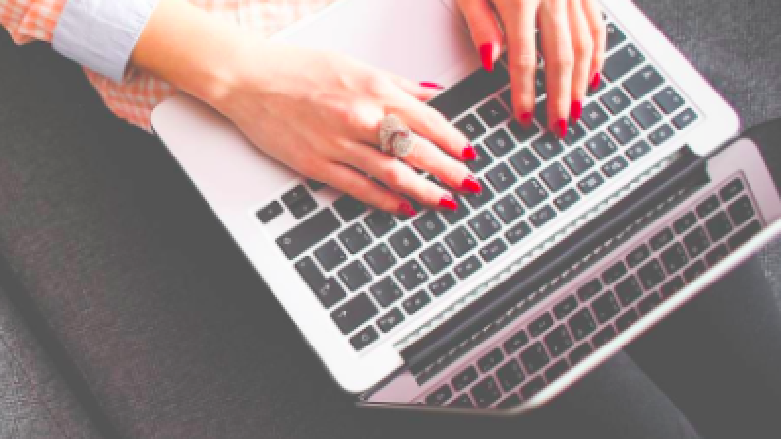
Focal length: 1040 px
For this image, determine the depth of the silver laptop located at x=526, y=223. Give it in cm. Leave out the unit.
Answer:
68.2
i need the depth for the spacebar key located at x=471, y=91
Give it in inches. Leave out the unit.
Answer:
28.2
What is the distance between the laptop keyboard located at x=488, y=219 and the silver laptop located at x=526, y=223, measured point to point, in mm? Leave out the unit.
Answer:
24
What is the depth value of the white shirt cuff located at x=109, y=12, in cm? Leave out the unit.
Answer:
71.5
